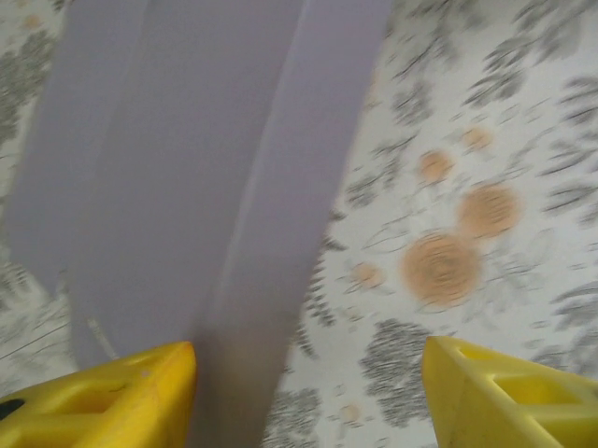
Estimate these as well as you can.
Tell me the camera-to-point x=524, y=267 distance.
18.9 cm
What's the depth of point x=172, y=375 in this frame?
8.0 cm
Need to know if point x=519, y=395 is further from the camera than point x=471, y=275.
No
